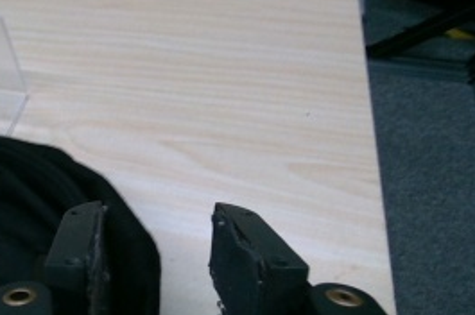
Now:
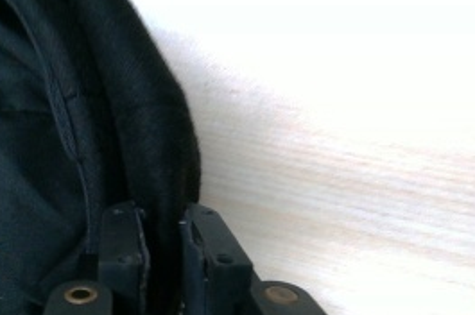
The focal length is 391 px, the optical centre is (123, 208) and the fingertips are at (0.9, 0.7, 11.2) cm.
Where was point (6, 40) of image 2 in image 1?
[46, 212]
